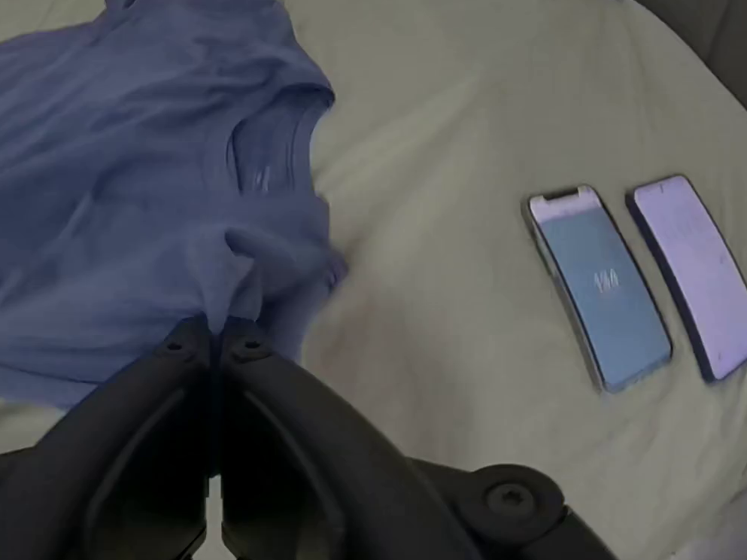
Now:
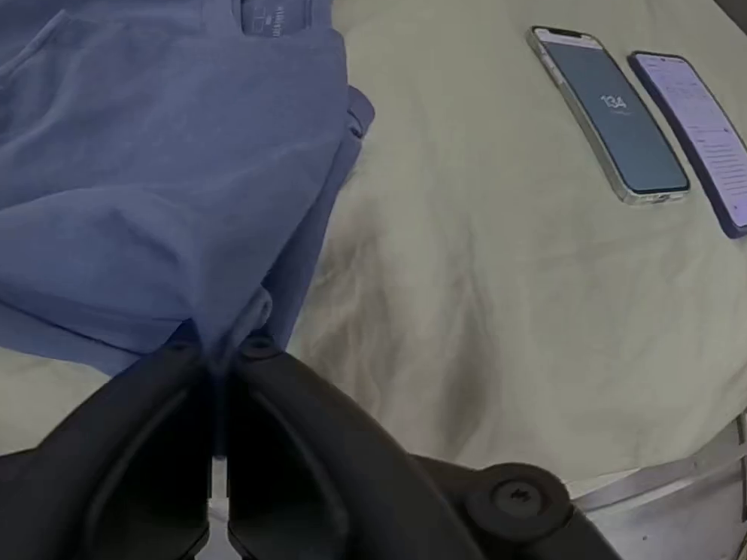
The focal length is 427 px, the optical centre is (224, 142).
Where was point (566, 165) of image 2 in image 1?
[549, 378]
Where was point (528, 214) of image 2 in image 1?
[504, 446]
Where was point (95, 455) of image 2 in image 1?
on the gripper
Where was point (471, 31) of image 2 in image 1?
[464, 225]
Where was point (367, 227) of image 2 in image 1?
hidden
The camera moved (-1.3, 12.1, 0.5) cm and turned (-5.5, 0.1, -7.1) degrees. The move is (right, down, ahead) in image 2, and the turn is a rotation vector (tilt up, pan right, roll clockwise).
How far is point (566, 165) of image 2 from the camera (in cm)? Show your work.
In image 1: (549, 378)
Lens distortion: too large to triangulate
Depth ≈ 17.1 cm
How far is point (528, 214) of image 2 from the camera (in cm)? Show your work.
In image 1: (504, 446)
Lens distortion: too large to triangulate
Depth ≈ 15.5 cm
